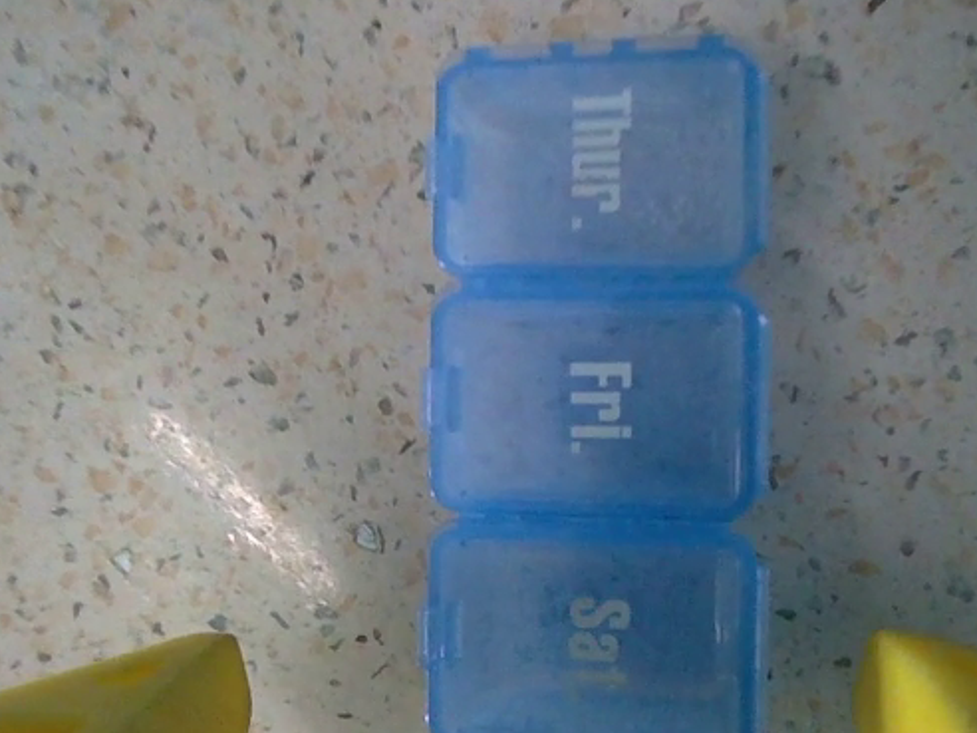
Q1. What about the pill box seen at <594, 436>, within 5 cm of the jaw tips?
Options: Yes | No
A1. Yes

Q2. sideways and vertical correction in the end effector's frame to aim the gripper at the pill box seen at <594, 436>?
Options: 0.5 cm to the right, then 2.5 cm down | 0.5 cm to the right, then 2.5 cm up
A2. 0.5 cm to the right, then 2.5 cm up

